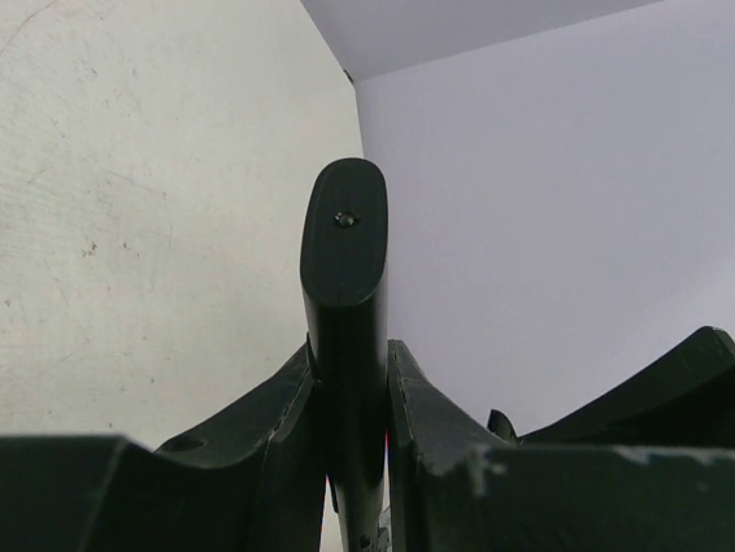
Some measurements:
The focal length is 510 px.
pixel <11, 366> range from camera: 8.5 inches
pixel <96, 56> camera distance: 11.8 inches
pixel <273, 300> camera distance: 18.5 inches
camera depth of pixel <377, 226>: 3.3 inches
